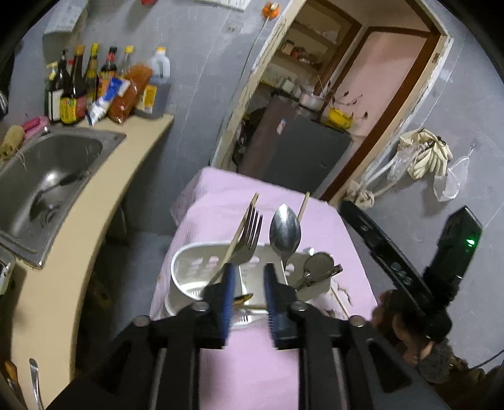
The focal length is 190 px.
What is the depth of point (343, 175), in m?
1.009
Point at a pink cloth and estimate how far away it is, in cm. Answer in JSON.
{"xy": [247, 375], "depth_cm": 20.8}
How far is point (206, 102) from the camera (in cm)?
59.9
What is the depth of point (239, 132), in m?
1.604
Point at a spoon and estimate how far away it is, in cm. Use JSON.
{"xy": [284, 228], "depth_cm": 20.6}
